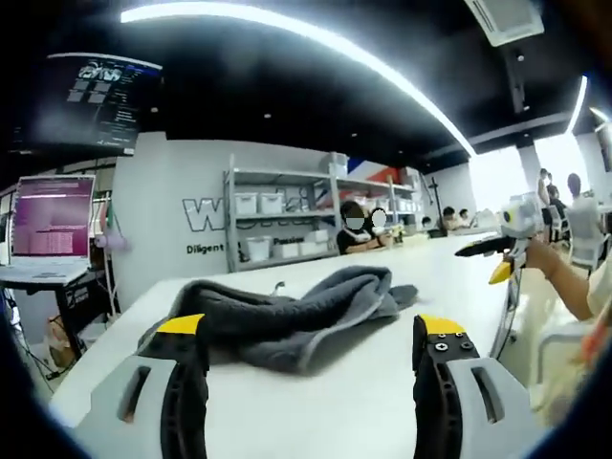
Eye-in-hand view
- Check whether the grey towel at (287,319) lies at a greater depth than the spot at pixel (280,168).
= no
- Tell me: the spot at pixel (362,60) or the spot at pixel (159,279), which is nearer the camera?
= spot at pixel (362,60)
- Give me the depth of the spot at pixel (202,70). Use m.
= 1.48
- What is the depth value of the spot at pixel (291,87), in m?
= 2.11
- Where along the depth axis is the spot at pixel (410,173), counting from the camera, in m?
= 4.71
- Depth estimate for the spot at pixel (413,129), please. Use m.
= 3.24
